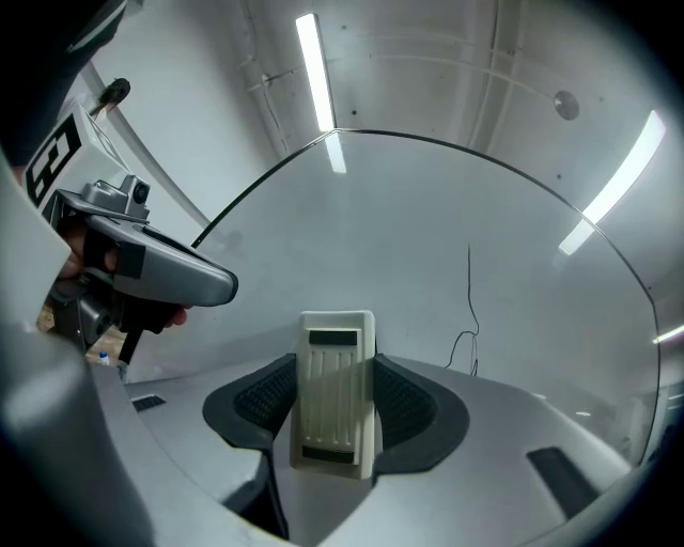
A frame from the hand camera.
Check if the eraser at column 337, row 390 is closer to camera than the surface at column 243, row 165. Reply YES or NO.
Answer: YES
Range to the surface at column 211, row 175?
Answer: 1701 mm
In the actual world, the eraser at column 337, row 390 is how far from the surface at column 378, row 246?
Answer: 138 mm
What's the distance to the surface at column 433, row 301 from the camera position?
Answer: 134 mm
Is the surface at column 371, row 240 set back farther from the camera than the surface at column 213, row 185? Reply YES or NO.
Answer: NO
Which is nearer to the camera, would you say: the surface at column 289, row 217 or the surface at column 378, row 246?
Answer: the surface at column 378, row 246
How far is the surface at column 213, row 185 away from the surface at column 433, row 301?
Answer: 2851 mm
